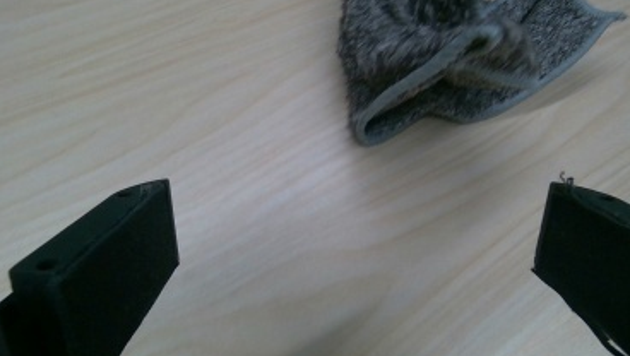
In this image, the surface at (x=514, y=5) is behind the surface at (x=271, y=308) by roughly 6.6 cm.
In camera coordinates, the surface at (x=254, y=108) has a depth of 20.3 cm.
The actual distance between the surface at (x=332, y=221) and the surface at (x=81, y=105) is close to 15.0 cm.
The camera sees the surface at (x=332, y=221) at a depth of 17.3 cm.
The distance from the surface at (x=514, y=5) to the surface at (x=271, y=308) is 21.9 cm.
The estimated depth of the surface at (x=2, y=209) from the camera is 17.2 cm.
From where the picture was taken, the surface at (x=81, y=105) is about 20.2 cm away.
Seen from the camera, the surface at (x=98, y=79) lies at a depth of 21.1 cm.
